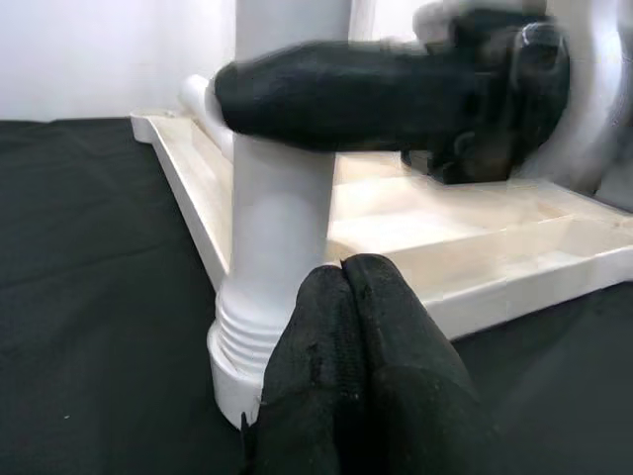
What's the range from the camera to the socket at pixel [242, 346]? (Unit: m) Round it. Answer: 0.15 metres.
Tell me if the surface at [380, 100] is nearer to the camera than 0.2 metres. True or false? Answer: True.
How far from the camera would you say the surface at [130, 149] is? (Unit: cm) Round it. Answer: 41 centimetres.
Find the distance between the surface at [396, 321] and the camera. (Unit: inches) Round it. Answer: 3 inches.
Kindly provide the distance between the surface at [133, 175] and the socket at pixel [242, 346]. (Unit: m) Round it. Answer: 0.27 metres.
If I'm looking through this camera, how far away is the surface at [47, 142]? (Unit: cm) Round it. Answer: 40 centimetres.
